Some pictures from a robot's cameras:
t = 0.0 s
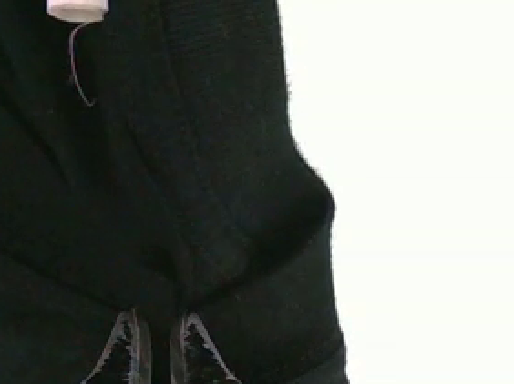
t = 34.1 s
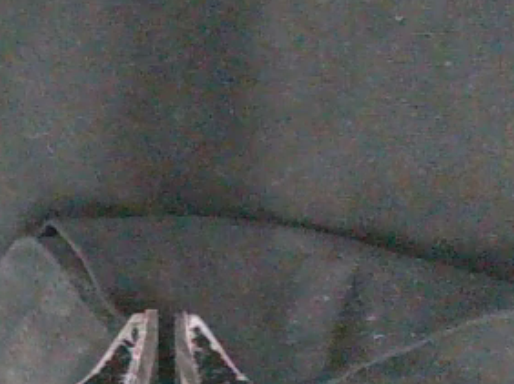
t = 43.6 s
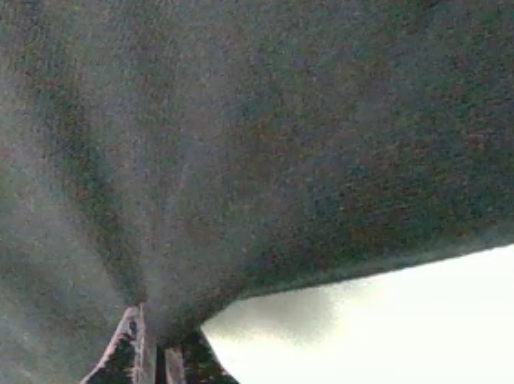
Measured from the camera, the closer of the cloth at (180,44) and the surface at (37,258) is the cloth at (180,44).
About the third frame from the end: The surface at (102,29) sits 129 mm from the camera.
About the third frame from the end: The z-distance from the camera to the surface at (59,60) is 131 mm.
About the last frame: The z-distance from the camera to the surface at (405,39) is 116 mm.
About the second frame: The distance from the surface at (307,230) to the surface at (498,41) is 55 mm.
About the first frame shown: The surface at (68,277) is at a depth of 140 mm.
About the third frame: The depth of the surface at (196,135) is 139 mm.
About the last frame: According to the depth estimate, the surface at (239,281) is 144 mm from the camera.
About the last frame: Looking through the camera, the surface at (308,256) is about 136 mm away.
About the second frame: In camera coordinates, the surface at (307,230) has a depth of 158 mm.
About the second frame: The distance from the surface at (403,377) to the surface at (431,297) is 20 mm.
